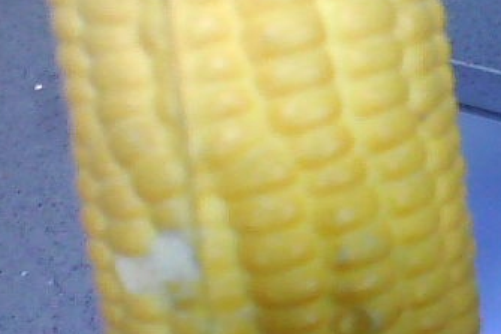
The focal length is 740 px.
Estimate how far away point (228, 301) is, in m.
0.080
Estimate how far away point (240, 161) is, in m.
0.077
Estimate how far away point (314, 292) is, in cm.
8.1
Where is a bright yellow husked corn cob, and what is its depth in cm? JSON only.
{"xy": [256, 56], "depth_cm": 7.5}
